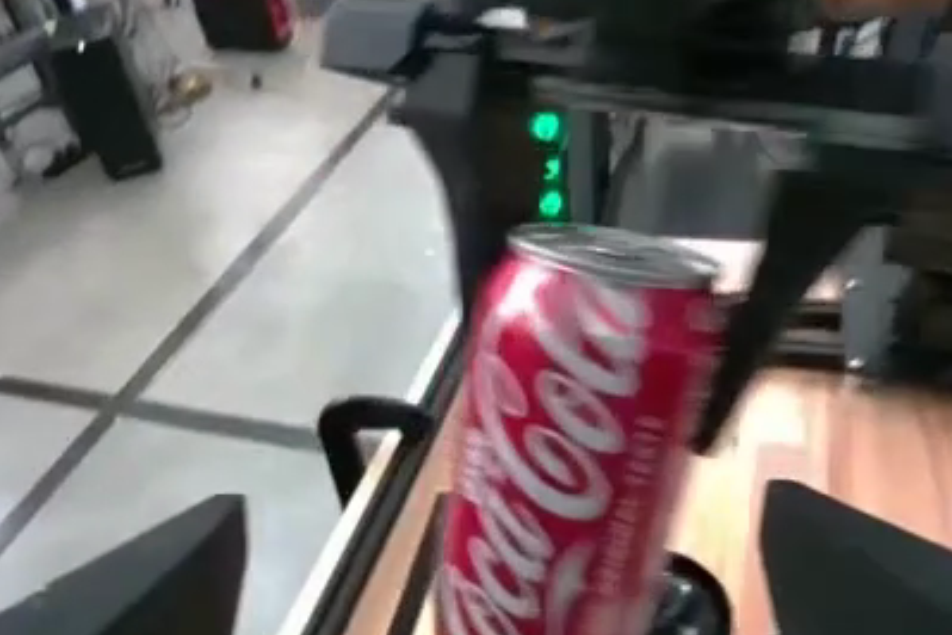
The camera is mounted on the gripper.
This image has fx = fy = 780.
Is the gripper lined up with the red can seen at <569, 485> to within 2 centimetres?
No.
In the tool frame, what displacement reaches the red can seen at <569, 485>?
Right: 3.0 centimetres, down: 3.4 centimetres, forward: 8.3 centimetres.
